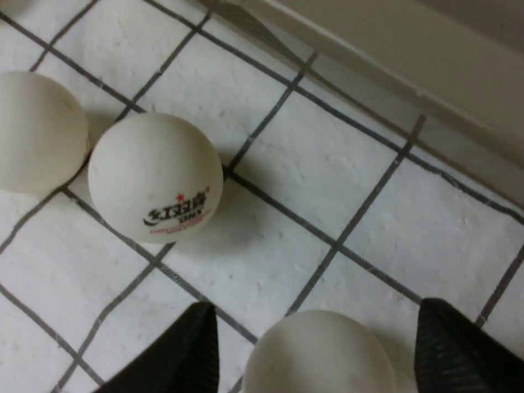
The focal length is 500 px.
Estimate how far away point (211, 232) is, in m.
0.175
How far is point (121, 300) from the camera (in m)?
0.173
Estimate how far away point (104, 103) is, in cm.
19.6
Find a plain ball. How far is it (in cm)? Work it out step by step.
Pixel: (318, 357)
Endpoints: (251, 354), (385, 354)
Size in the image = 385 − 251 = 134 px
True size ≈ 3.5 cm
Distance from the camera = focal length × true size ÷ size in the image = 500 × 3.5 ÷ 134 = 13.1 cm
